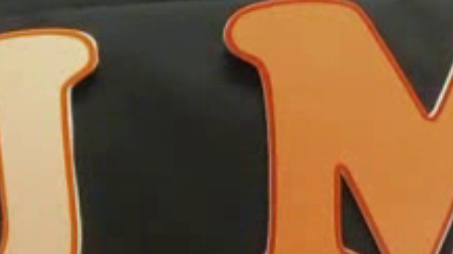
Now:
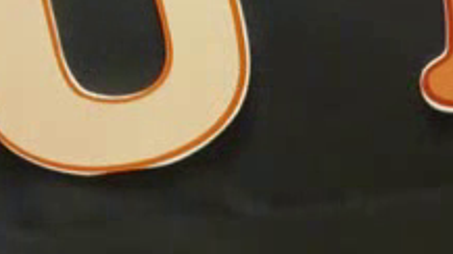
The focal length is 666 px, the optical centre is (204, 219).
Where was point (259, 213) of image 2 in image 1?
out of view
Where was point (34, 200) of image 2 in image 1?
out of view
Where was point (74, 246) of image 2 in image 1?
out of view
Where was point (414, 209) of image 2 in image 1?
out of view
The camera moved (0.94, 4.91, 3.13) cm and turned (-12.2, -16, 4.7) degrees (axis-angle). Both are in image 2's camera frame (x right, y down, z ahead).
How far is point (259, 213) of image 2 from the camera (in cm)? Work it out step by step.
In image 1: out of view, so can't triangulate
Estimated depth ≈ 49.6 cm
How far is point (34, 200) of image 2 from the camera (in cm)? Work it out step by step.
In image 1: out of view, so can't triangulate
Estimated depth ≈ 52.7 cm
